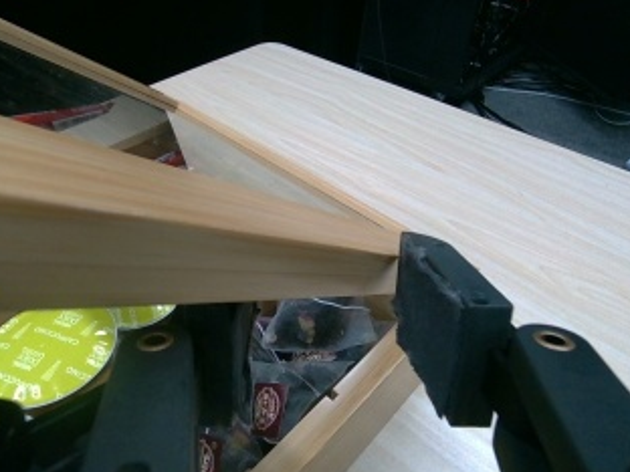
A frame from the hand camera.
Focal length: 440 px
In this image, the depth of pixel 408,454 is roughly 23cm.
In camera coordinates, pixel 231,430 has a depth of 17cm.
Between pixel 412,420 and pixel 570,356, the one closer to the camera is pixel 570,356.
